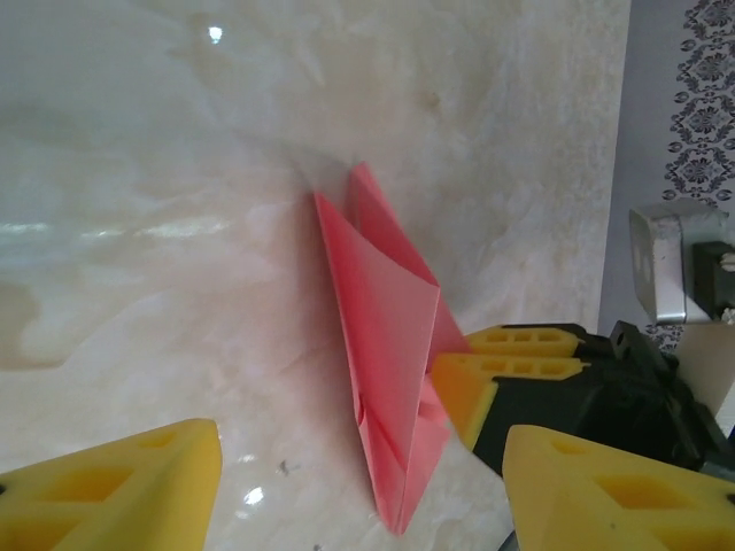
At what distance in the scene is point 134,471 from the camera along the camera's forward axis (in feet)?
0.229

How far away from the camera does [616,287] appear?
623 mm

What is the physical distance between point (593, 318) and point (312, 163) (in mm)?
473

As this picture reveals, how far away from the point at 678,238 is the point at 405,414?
11.5 centimetres

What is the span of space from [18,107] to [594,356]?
206mm

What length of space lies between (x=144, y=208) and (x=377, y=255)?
77mm

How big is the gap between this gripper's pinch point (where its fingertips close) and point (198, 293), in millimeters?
87

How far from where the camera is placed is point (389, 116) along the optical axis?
0.704 feet

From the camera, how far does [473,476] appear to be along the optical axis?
340 millimetres

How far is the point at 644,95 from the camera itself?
0.575 meters

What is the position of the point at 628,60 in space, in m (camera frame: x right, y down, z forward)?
(0.349, -0.285, 0.580)

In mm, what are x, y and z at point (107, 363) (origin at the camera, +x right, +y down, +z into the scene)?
(-76, 25, 134)

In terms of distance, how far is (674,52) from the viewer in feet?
1.803

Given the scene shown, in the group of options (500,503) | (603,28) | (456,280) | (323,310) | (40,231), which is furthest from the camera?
(603,28)

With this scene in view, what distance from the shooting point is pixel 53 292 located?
0.122 metres

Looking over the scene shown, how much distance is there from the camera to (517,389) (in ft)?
0.535

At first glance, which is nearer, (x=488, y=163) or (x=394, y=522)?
(x=394, y=522)

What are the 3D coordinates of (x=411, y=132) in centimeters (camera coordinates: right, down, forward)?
(2.6, -7.5, 22.9)

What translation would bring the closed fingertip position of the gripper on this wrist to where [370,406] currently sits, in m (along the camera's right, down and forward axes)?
(0.004, 0.023, 0.108)

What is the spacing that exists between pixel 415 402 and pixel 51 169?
0.139 m

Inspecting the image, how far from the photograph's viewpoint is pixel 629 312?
61.8 centimetres

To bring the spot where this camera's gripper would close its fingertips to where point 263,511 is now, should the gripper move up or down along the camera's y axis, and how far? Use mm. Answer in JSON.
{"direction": "down", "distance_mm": 63}

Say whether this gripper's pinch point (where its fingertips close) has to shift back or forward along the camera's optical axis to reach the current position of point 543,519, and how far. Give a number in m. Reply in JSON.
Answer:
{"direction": "back", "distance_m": 0.018}

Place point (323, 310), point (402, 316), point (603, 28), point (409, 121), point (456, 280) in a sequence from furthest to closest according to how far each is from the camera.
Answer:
point (603, 28)
point (456, 280)
point (409, 121)
point (323, 310)
point (402, 316)

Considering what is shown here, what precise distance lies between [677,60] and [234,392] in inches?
25.87

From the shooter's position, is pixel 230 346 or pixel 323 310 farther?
pixel 323 310
